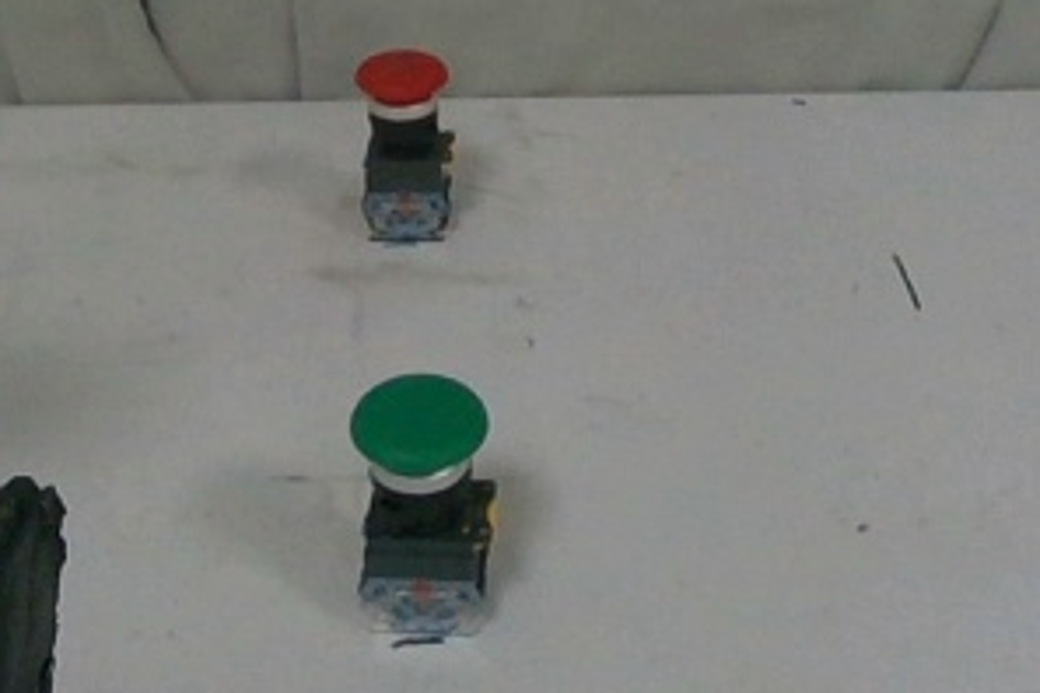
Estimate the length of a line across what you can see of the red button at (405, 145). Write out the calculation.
Real span: about 8.2 cm
Edges: (401, 49), (411, 242)
Span in pixels = sqrt((411 - 401)^2 + (242 - 49)^2) = 193 px
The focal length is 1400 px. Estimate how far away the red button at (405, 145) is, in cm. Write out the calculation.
Distance = focal length * real span / span in pixels = 1400 * 8.2 / 193 = 59.5 cm
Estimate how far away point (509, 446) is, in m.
0.49
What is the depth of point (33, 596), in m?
0.09
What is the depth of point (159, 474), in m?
0.48
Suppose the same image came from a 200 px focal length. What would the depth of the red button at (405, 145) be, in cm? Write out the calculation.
Distance = focal length * real span / span in pixels = 200 * 8.2 / 193 = 8.5 cm
